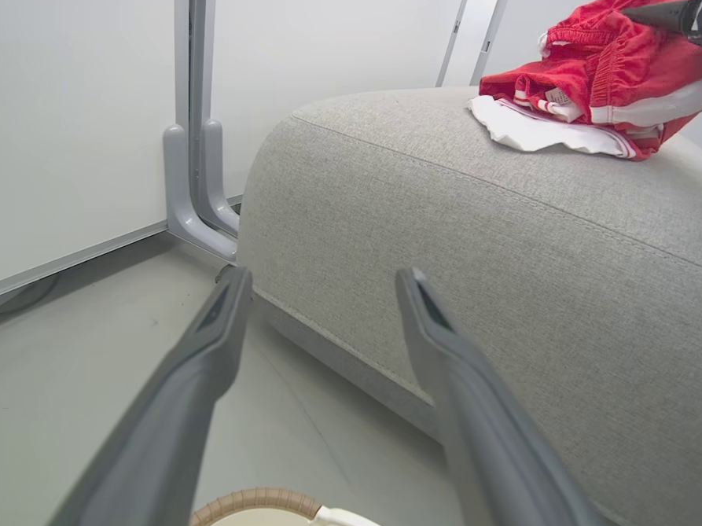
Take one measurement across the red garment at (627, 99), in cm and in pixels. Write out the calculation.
Actual size ~ 16.1 cm
Edges: (567, 18), (660, 144)
Size in pixels = sqrt((660 - 567)**2 + (144 - 18)**2) = 157 px
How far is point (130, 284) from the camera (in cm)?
63.1
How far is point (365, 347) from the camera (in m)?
0.411
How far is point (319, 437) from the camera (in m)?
0.467
